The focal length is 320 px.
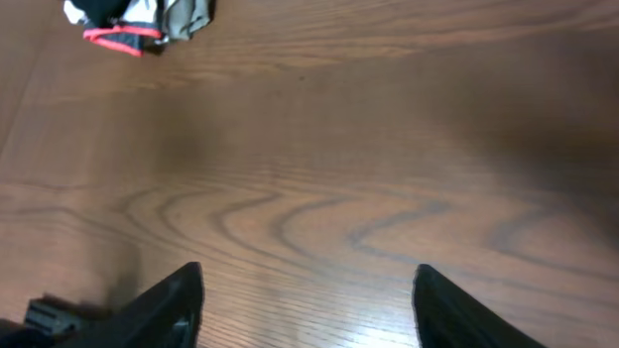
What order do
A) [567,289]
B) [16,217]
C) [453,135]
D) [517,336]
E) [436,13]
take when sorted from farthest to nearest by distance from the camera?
[16,217], [436,13], [453,135], [567,289], [517,336]

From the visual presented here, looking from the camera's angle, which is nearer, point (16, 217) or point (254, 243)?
point (254, 243)

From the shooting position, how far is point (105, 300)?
492 mm

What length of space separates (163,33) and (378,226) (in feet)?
1.560

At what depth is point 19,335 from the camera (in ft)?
1.483

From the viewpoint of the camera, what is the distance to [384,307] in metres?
0.323

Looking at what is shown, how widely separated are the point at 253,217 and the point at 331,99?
182mm

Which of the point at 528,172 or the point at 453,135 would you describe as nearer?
the point at 528,172

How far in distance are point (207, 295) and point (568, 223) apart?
0.399 metres

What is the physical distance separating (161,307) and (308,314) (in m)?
0.305

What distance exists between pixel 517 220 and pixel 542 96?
0.407 feet

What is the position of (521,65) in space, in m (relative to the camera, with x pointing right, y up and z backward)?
(0.215, 0.110, -0.324)

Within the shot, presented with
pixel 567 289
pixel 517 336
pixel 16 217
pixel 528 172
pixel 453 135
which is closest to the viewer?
pixel 517 336

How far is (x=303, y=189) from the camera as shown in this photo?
1.297ft

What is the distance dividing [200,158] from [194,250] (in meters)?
0.135

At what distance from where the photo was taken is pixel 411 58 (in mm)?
377

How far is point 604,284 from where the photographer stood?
258 millimetres

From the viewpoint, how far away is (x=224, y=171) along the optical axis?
1.494 feet

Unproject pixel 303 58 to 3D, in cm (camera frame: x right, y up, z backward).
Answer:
(-0.9, 16.0, -44.6)

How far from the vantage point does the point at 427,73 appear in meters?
0.364

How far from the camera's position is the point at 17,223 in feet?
2.159

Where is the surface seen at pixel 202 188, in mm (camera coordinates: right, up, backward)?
(-154, -22, -465)

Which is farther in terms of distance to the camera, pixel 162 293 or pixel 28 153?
pixel 28 153
